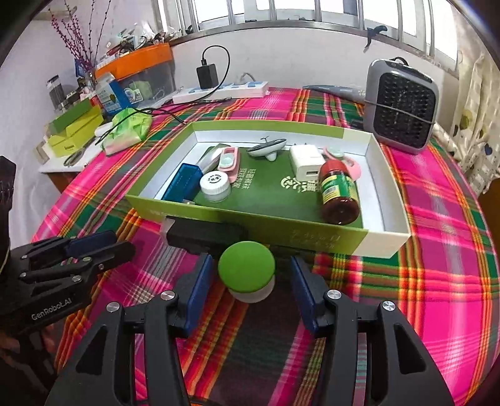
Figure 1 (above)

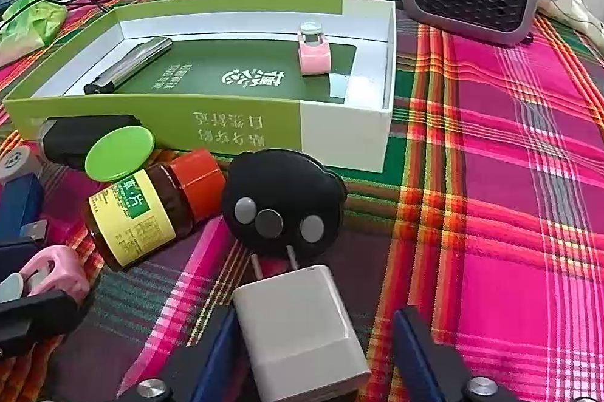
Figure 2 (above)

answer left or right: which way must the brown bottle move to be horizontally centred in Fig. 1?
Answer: Left.
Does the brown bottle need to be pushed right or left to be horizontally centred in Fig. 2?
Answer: Right.
